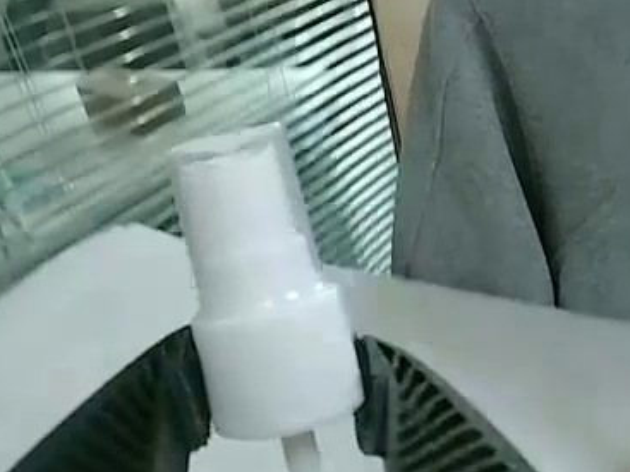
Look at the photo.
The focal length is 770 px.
Operator: Estimate the distance from the camera to the spot at (565, 345). Answer in mm. Just the number.
Robot: 507
Operator: Taking depth into account, what's the distance between the spot at (390, 332) and the spot at (627, 366)? Answer in mm. Just the number.
Robot: 161
Operator: If I drew a straight line from the spot at (587, 330) to the spot at (526, 313), how long would it be? Answer in mm. Just the number.
Robot: 42
Operator: camera to the spot at (627, 366) distance pls
Answer in mm. Just the number.
Robot: 479
Operator: Quick check: how far is the spot at (575, 357) from the spot at (570, 356)? Answer in mm. Just the number.
Robot: 4
Operator: Estimate the distance from the camera to the spot at (570, 356). Answer in mm. Just the number.
Robot: 497
Operator: In this picture, how far from the camera is the spot at (587, 330)? Answer in mm. Just the number.
Robot: 505
